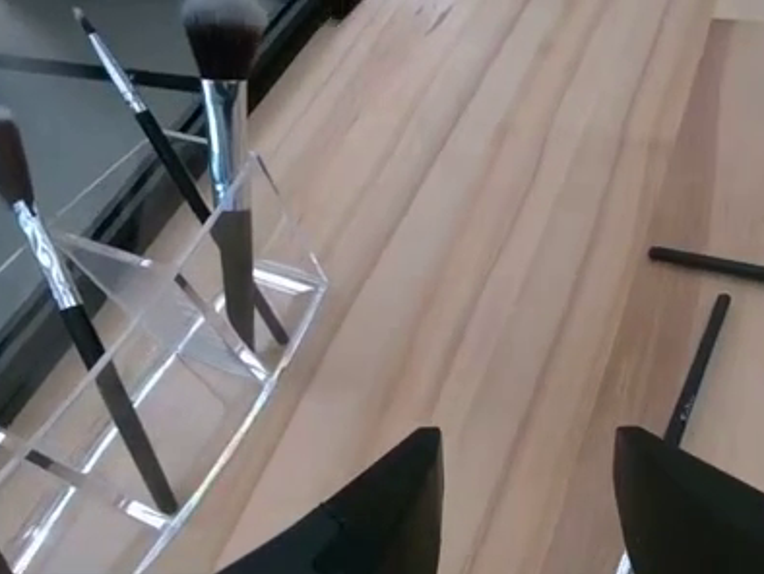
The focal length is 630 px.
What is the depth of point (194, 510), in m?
0.243
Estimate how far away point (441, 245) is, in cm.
29.6
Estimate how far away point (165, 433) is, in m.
0.262
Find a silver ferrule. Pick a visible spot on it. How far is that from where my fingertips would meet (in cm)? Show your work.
Where the fingertips would meet: at (534, 461), depth ≈ 11.0 cm
Silver ferrule: at (41, 247), depth ≈ 21.8 cm
Ahead = object depth − fingertip depth = 21.8 − 11.0 = 10.8 cm
Right of the fingertips ≈ -16.2 cm
Down from the fingertips ≈ -5.5 cm
Straight-line distance = √(ahead² + right² + down²) = √(10.8² + (-16.2)² + (-5.5)²) = 20.2 cm
